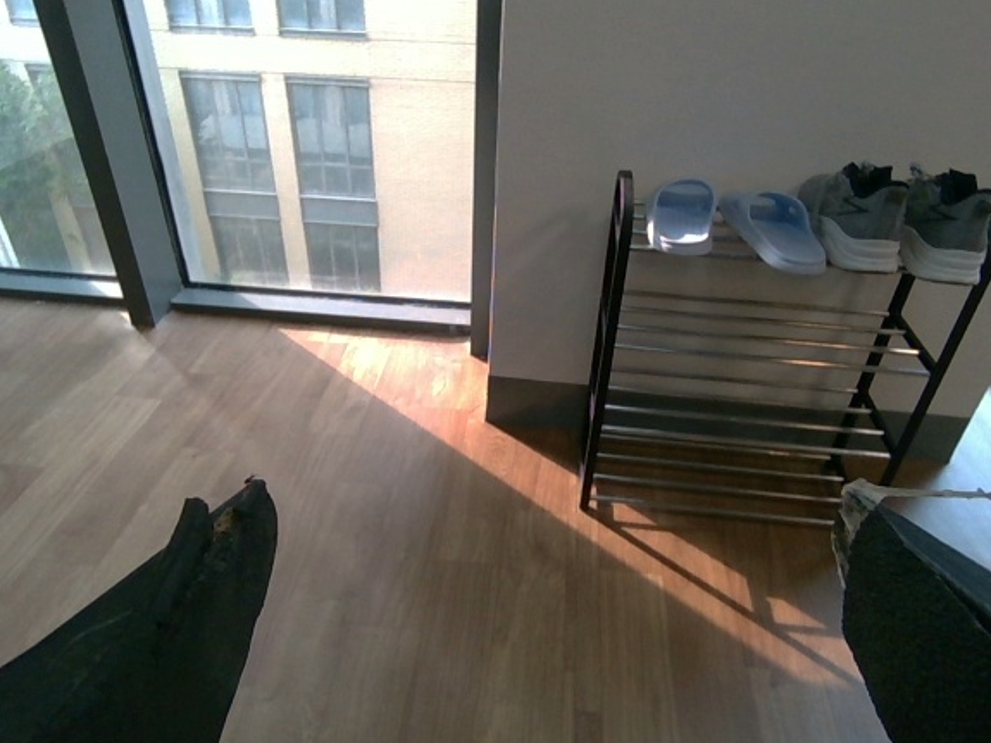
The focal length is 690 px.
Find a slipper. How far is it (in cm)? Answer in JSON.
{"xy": [772, 221], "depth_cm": 93.0}
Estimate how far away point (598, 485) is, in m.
1.17
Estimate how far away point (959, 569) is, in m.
0.08
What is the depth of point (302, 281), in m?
1.69
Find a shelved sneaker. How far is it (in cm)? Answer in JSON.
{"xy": [853, 204], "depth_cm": 88.0}
